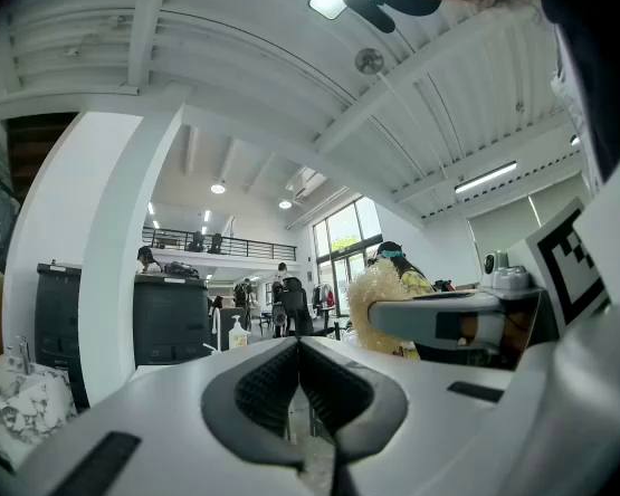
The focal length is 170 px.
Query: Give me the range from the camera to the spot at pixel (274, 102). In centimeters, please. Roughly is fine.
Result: About 132 cm.
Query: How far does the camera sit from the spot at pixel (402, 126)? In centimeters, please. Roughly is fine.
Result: About 165 cm.
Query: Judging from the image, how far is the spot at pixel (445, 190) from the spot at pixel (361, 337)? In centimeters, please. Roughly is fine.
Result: About 418 cm.
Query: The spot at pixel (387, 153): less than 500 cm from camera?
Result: Yes.
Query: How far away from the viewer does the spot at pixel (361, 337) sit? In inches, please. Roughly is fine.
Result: About 6 in.
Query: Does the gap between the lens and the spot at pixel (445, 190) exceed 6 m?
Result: No.
